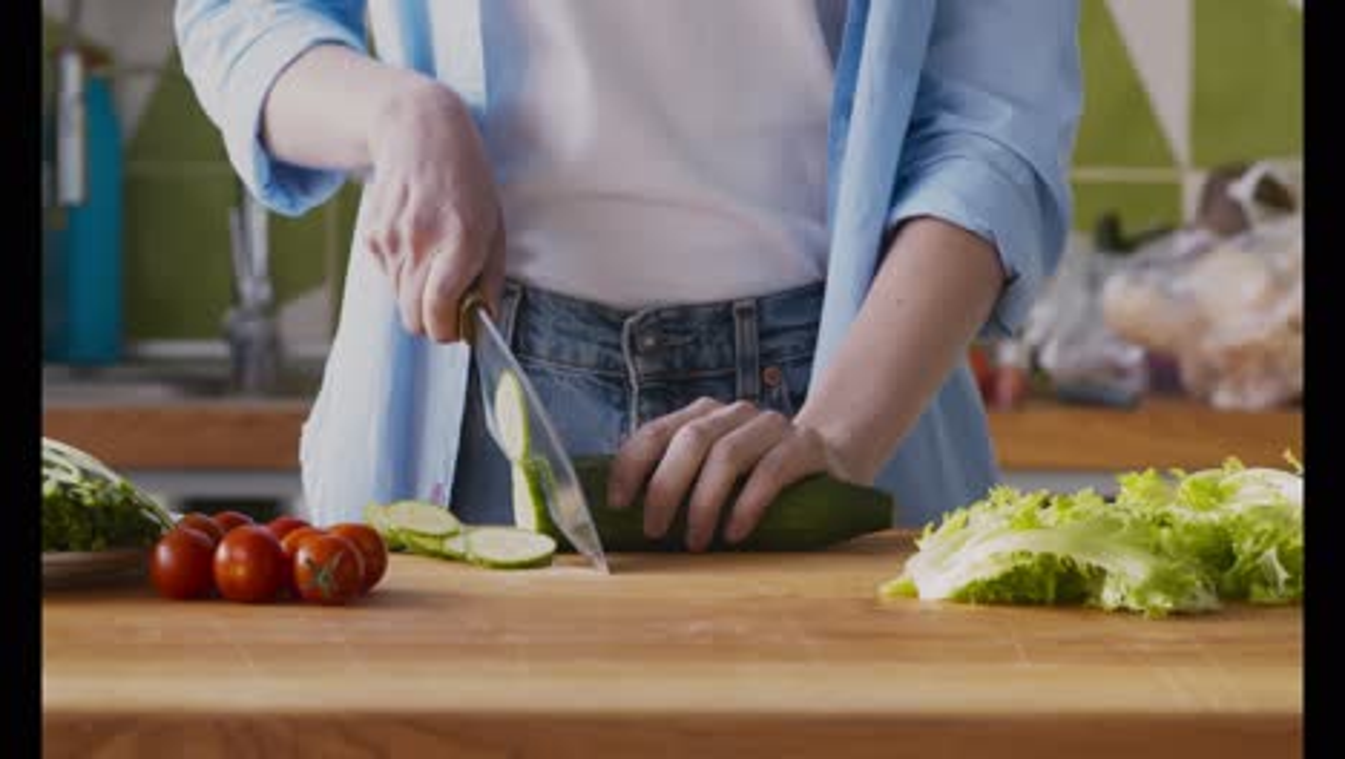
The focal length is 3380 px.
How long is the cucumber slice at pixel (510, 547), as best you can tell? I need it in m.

0.05

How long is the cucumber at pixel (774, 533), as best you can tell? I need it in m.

0.20

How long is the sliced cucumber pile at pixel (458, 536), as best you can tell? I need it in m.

0.10

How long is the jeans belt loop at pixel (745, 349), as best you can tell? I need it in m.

0.06

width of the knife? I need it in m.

0.03

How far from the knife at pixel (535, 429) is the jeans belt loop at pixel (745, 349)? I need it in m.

0.22

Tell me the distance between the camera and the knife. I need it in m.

1.82

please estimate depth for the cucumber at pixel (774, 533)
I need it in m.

1.83

